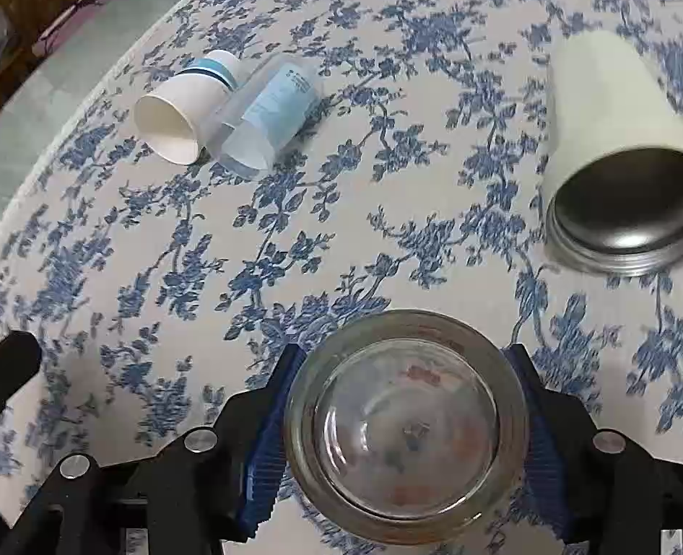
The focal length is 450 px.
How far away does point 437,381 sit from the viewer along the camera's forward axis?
8.6 cm

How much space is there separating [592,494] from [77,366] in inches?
12.33

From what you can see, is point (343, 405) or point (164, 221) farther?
point (164, 221)

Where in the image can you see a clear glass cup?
[407,426]

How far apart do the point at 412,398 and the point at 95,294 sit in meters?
0.294

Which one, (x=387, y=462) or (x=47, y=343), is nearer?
(x=387, y=462)

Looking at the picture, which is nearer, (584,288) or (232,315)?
(584,288)

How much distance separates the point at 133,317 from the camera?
11.02 inches

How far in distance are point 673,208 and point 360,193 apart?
0.621 ft

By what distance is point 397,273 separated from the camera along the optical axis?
244 mm

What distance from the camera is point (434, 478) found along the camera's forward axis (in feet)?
0.272

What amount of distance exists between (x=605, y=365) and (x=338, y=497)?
0.538 feet

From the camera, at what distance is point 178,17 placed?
53.1 centimetres

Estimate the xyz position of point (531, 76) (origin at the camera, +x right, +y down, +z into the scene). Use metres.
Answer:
(0.144, -0.156, 0.296)

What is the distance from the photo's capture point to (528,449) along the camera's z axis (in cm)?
8.4

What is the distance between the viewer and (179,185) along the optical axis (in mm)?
333

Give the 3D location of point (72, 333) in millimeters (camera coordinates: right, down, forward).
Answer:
(-203, 44, 289)

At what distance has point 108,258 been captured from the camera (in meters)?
0.315
